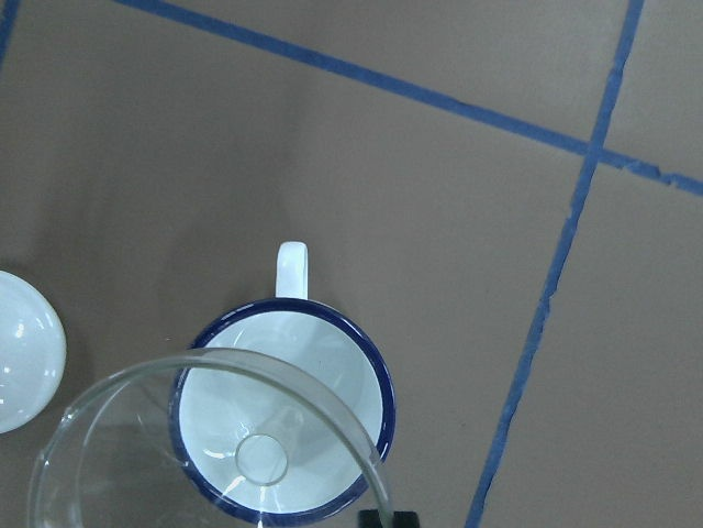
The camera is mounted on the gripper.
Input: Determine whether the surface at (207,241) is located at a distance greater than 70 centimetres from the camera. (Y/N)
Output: N
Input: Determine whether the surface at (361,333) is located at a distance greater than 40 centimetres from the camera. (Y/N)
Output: N
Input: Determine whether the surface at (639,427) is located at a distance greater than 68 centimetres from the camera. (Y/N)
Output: N
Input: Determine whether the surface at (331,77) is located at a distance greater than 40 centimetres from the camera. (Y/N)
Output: N
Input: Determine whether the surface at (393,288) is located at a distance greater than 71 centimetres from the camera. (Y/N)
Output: N
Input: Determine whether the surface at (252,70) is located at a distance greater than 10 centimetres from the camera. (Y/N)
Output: Y
